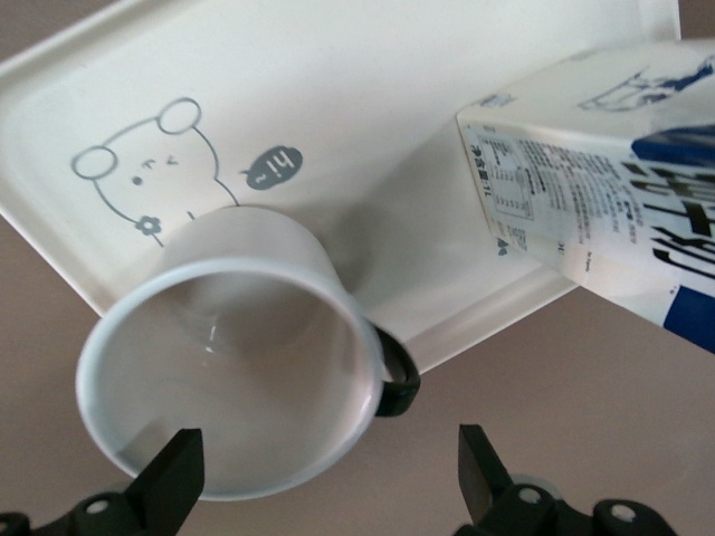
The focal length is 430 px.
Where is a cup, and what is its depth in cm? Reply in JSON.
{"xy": [229, 357], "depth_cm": 22.4}
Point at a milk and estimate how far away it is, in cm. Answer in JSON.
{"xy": [603, 190], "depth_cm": 14.3}
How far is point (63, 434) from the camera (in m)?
0.234
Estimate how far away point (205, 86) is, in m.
0.183
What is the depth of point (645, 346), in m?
0.308
